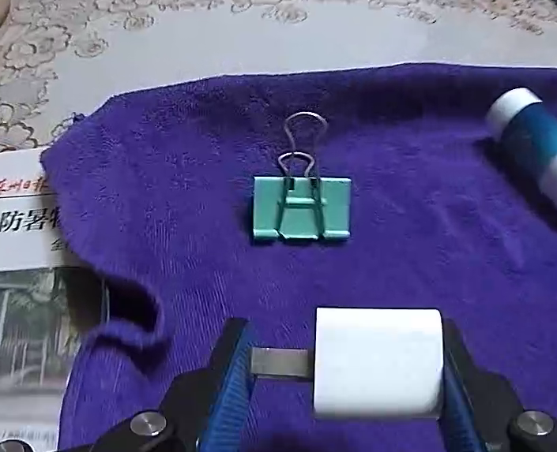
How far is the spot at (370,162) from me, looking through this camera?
9.6 inches from the camera.
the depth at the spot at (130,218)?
The camera is 7.2 inches from the spot at (130,218).
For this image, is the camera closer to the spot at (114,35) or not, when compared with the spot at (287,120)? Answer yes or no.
no
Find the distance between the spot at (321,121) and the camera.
Close to 9.4 inches.
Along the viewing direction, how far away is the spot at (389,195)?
The depth is 9.1 inches.
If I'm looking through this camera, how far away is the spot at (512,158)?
Somewhere near 9.5 inches.
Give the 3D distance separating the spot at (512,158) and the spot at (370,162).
Around 3.2 inches, point to point.
